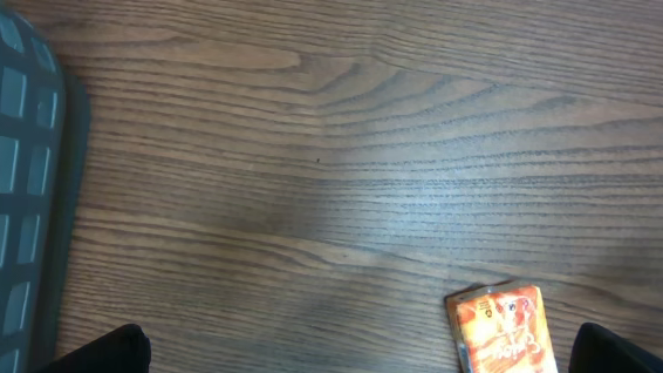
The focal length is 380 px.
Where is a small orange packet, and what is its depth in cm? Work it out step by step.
Position in the image: (496, 312)
Opposite edges: (461, 362), (551, 344)
Span in pixels = √((551 - 461)² + (362 - 344)²) = 92 px
Actual span ≈ 5.2 cm
Depth = focal length · actual span / span in pixels = 380 · 5.2 / 92 = 21.5 cm
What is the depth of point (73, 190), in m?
0.244
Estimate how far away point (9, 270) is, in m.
0.187
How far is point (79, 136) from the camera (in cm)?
24.2
